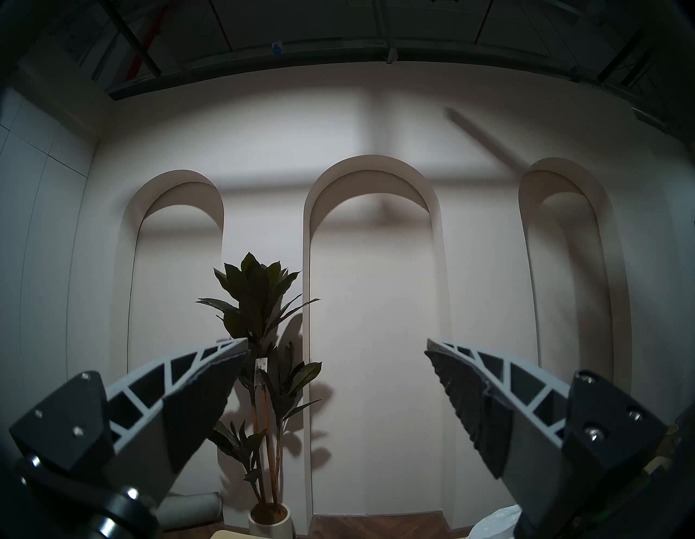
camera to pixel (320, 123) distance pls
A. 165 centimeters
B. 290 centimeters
A.
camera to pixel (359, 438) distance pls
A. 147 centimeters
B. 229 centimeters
A.
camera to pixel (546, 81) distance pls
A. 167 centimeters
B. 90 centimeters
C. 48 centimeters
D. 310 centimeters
A.
